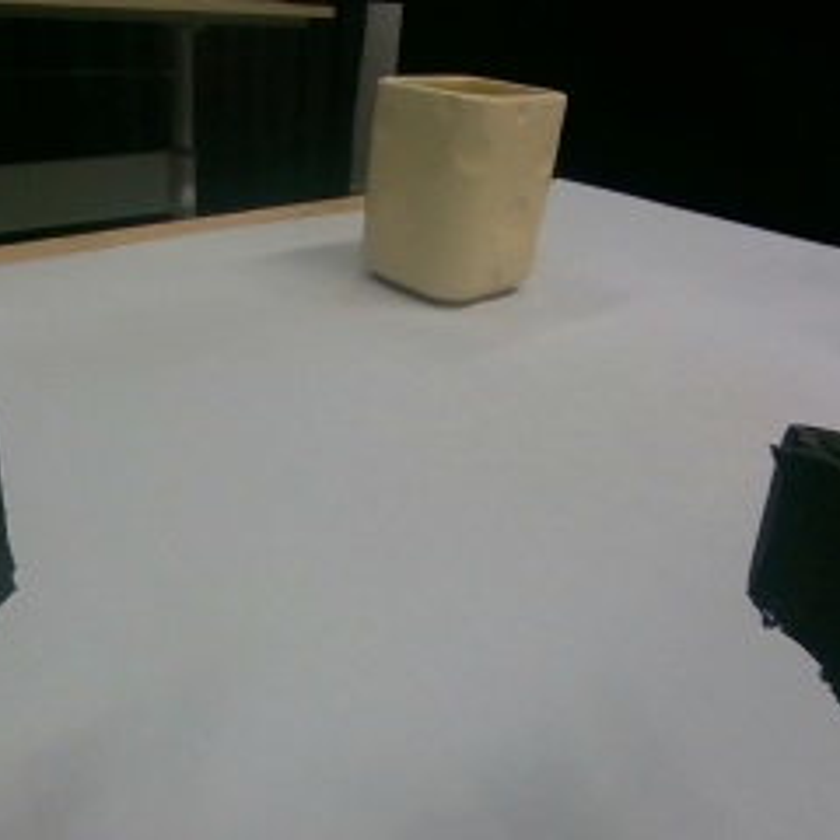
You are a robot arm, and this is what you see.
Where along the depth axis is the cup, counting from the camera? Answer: Approximately 0.382 meters.
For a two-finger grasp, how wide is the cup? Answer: It's about 0.100 meters across.
